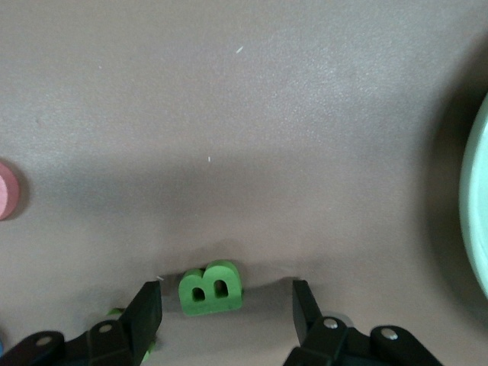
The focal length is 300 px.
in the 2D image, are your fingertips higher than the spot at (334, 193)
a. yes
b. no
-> b
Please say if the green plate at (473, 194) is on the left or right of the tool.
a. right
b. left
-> a
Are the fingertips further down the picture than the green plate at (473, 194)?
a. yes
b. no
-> a
